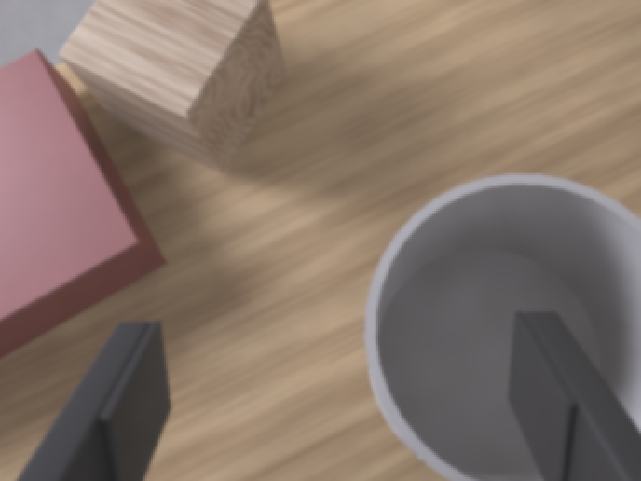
If I'm looking through this camera, how far away is the block near column 179, row 54?
(a) 22.8 cm
(b) 37.8 cm
(c) 62.4 cm
(d) 13.8 cm
a
Range to the mug near column 470, row 321?
(a) 12.0 cm
(b) 24.5 cm
b
what depth is the spot at pixel column 133, row 23 at
(a) 46.7 cm
(b) 33.0 cm
(c) 23.3 cm
c
Which has the lower depth value, the spot at pixel column 451, row 472 or the spot at pixel column 90, row 219?
(a) the spot at pixel column 451, row 472
(b) the spot at pixel column 90, row 219
a
How far away does the spot at pixel column 54, row 194 sit from the point where this was shot?
(a) 16.4 cm
(b) 24.2 cm
b
From where this photo was taken, how far away is the spot at pixel column 27, row 12?
(a) 126.0 cm
(b) 364.2 cm
(c) 214.2 cm
a
Less than 60 cm between the lens and the spot at pixel column 122, row 109?
(a) No
(b) Yes
b
